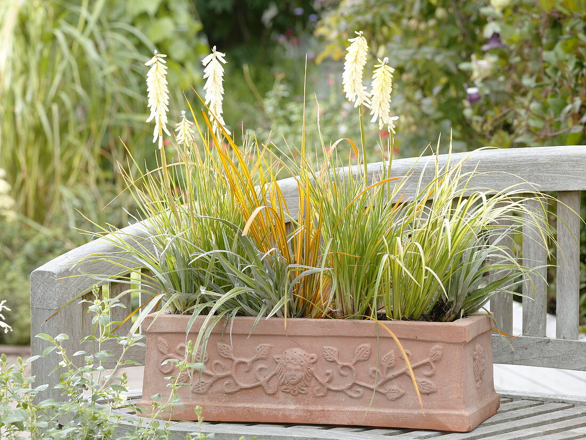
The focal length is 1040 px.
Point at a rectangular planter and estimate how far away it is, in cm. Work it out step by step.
Location: (330, 373)
Edge pixels: (145, 367), (491, 375)
Size in pixels = √((491 - 145)² + (375 - 367)²) = 346 px
Physical size ≈ 58.0 cm
Distance from the camera = focal length · physical size / size in pixels = 1040 · 58.0 / 346 = 174.3 cm
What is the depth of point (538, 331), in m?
1.963
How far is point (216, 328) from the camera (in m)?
1.783
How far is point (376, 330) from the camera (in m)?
1.705
